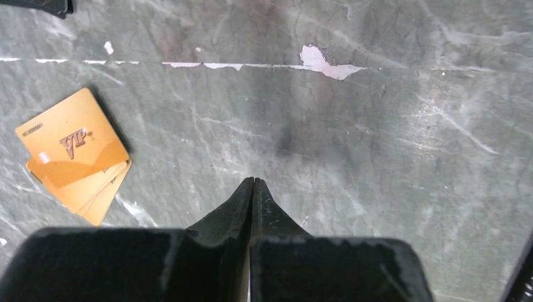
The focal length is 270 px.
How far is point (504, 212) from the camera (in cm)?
15.0
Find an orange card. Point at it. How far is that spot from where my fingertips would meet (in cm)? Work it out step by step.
Where the fingertips would meet: pixel (254, 184), depth: about 14.9 cm
Orange card: pixel (69, 138), depth: about 19.5 cm
Ahead = object depth - fingertip depth = 19.5 - 14.9 = 4.6 cm
Right of the fingertips: about -13.6 cm
Down from the fingertips: about -2.8 cm
Straight-line distance = sqrt(ahead^2 + right^2 + down^2) = sqrt(4.6^2 + (-13.6)^2 + (-2.8)^2) = 14.6 cm
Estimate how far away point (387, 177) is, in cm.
15.8
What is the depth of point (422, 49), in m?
0.130
